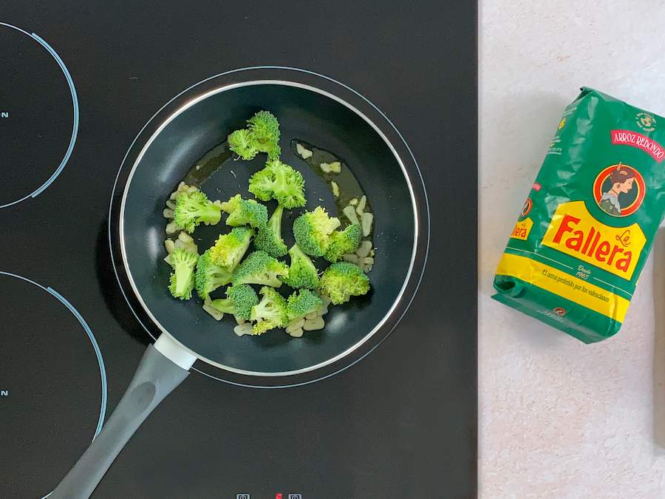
> Checking: how far is the non-stick pan interior at <232, 180> from my camera right now (centimeters)?
The non-stick pan interior at <232, 180> sits about 69.8 centimetres away.
> Is the pan rim at <361, 116> in excess of 100 centimetres from the lens? (Y/N)
N
> Depth reading at the broccoli floret at <278, 185> (centimeters)?
Around 67.7 centimetres.
> what depth is the spot at <558, 208> at
Report lengths in centimeters.
Approximately 64.6 centimetres.
> What's the distance to the spot at <225, 233> from the camera position (centimeters)?
The spot at <225, 233> sits about 69.2 centimetres away.
> The spot at <575, 417> is how far from the camera (centimeters)?
It's 69.2 centimetres away.
